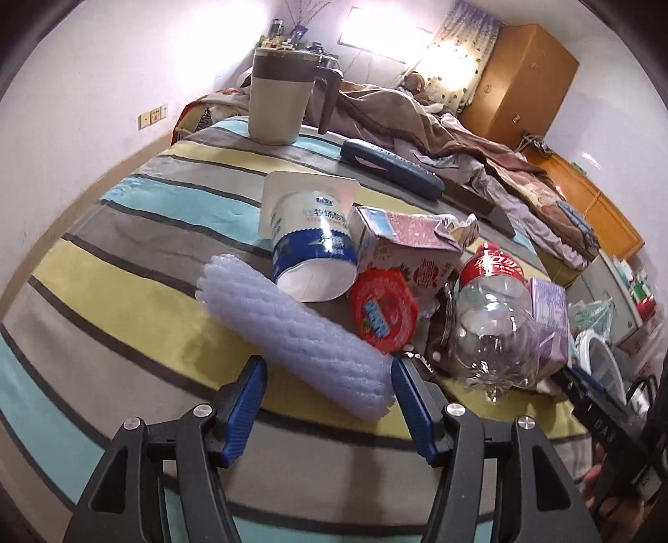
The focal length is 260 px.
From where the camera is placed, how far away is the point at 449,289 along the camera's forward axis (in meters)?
0.182

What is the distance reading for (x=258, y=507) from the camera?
0.082 metres

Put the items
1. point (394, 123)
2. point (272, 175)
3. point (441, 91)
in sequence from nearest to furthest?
point (272, 175), point (394, 123), point (441, 91)

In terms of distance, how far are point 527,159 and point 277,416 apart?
8.009 ft

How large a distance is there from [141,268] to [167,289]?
2.9 cm

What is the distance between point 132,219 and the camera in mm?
158

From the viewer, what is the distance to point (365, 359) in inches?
4.48

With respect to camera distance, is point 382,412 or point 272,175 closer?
point 382,412

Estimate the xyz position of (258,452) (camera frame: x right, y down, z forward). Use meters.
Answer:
(-0.034, 0.074, 0.099)

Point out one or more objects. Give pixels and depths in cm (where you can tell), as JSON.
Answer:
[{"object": "red label", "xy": [492, 266], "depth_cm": 15.6}, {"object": "white foam net sleeve", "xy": [292, 330]}, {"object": "round red foil lid", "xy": [382, 309], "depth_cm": 13.6}, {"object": "pink milk carton", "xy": [411, 251], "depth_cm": 14.5}]

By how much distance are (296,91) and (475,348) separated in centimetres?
32.1

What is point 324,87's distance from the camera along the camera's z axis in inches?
22.29

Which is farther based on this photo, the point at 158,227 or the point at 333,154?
the point at 333,154

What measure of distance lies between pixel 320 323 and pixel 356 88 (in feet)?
3.799

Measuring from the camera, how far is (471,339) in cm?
12.5

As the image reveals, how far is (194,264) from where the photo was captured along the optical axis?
0.151 metres

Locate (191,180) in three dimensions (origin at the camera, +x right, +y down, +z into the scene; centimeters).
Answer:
(-13.5, -10.8, 20.4)

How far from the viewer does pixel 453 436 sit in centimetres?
6.5
